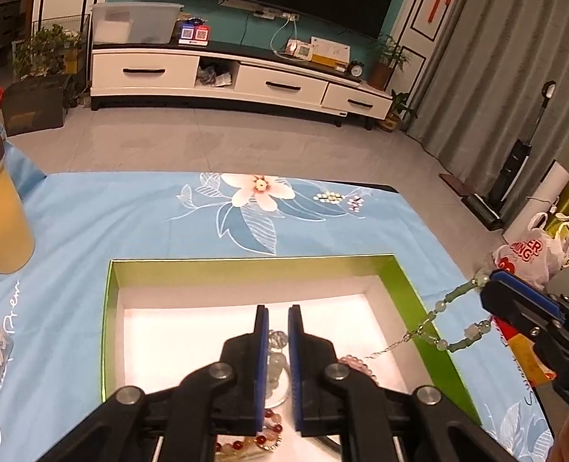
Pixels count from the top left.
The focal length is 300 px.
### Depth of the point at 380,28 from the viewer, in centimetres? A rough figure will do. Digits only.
178

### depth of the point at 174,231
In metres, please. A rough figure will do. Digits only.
0.34

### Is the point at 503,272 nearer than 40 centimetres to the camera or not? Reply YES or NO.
YES

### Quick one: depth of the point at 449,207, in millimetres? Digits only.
1706

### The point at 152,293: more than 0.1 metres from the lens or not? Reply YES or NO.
YES

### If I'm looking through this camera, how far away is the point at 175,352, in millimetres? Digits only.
234

